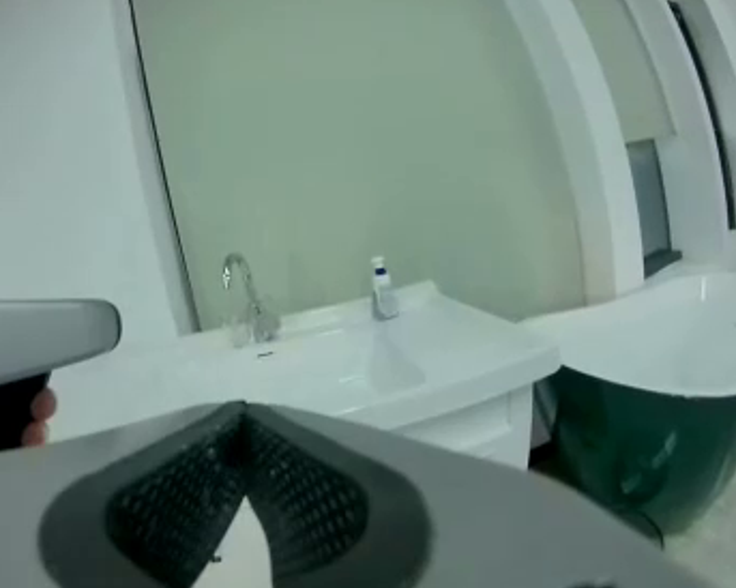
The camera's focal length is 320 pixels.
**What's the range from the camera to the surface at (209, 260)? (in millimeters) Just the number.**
919

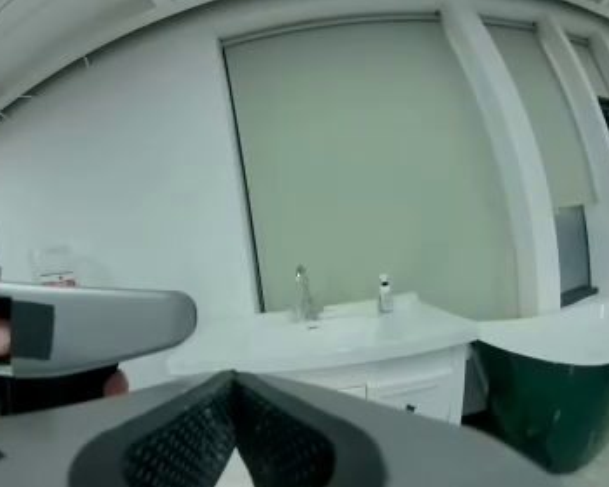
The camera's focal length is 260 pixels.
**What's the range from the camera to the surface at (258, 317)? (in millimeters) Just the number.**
1141

